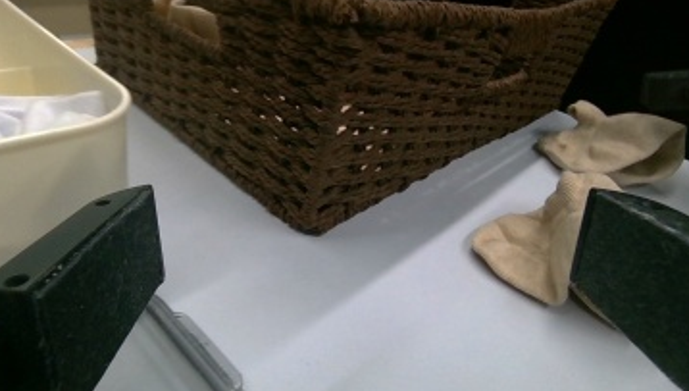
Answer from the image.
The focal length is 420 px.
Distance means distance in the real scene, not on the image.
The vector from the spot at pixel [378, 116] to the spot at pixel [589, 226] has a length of 14 centimeters.
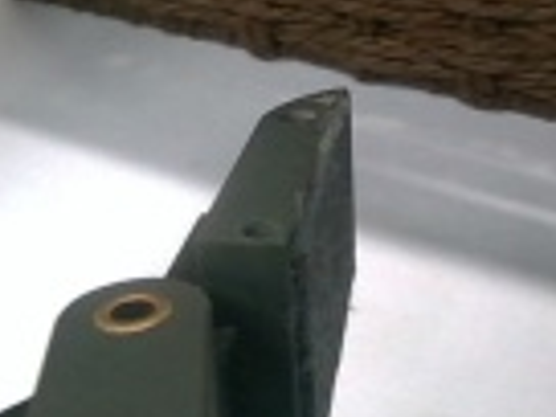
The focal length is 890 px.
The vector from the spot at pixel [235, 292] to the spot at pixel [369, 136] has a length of 12 centimeters.
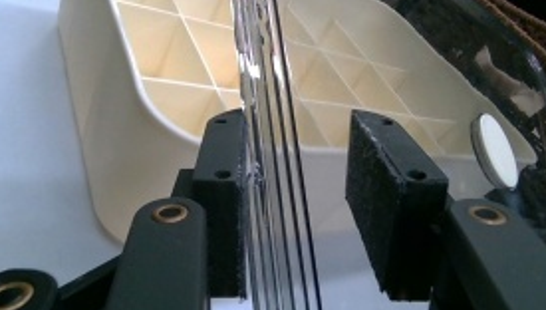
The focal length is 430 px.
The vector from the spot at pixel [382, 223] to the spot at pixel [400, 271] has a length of 1 centimeter.
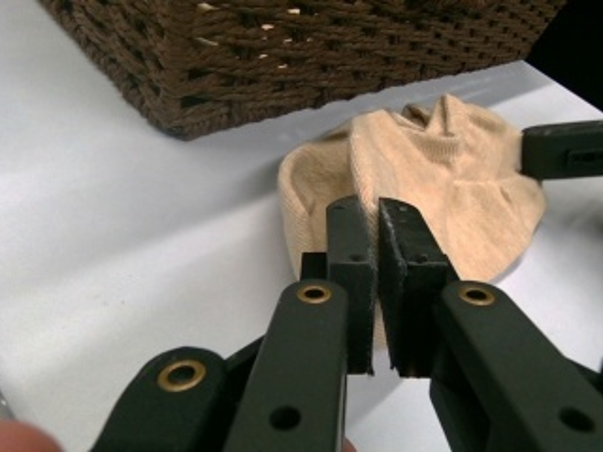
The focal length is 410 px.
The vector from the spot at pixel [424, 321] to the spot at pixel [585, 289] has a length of 16 centimeters.
